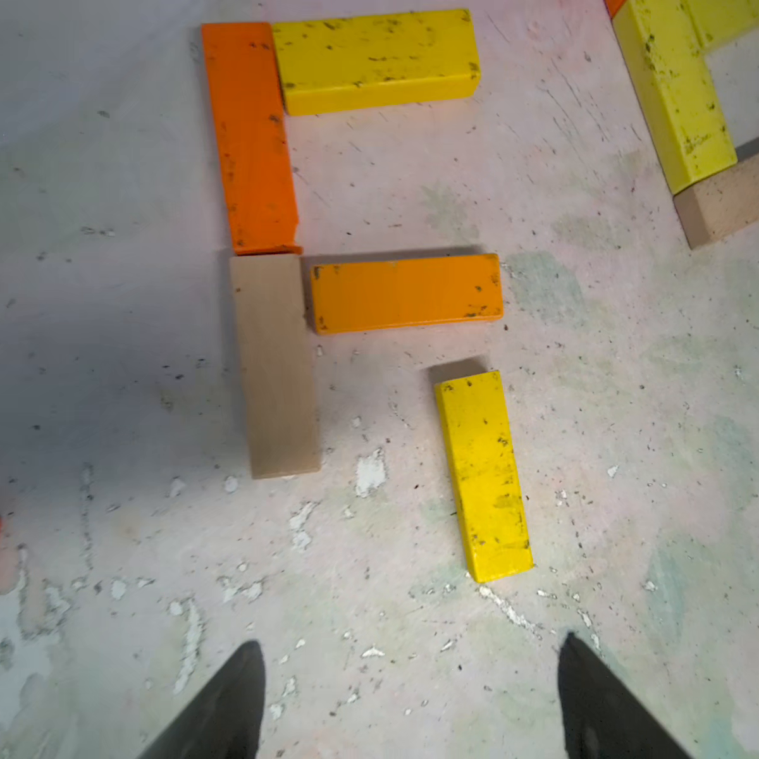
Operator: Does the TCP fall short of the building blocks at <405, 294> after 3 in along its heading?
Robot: Yes
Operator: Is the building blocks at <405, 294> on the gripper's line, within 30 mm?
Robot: No
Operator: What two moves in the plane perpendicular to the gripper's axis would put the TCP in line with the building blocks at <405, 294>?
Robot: Left: 0.1 in and up: 1.7 in
